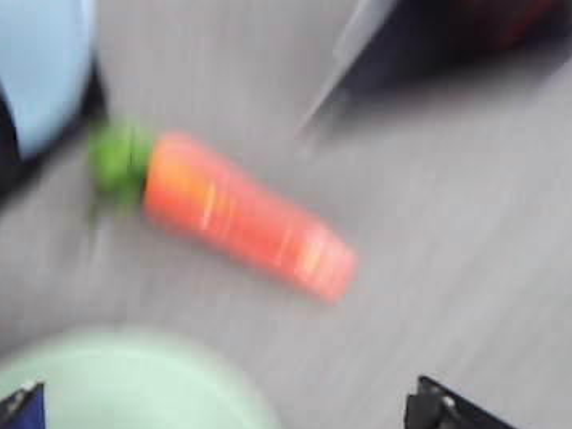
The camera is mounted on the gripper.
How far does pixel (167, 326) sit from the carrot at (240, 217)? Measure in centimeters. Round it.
8
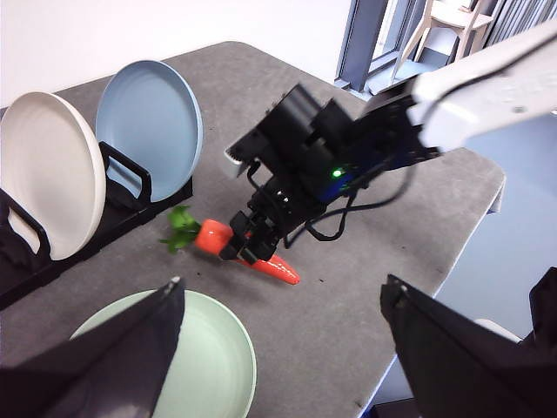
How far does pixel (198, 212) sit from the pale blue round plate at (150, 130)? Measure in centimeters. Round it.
14
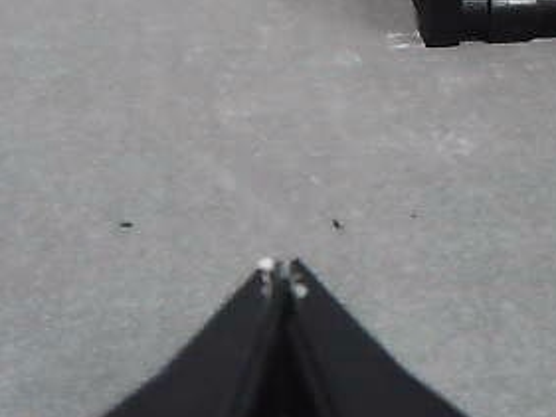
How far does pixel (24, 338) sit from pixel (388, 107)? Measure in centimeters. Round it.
17
